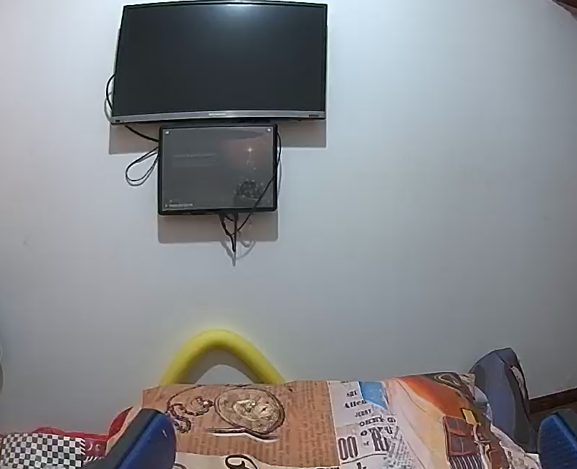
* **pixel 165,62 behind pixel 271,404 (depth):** 2.0 feet
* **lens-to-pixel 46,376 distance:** 4.7 feet
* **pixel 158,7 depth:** 4.5 feet
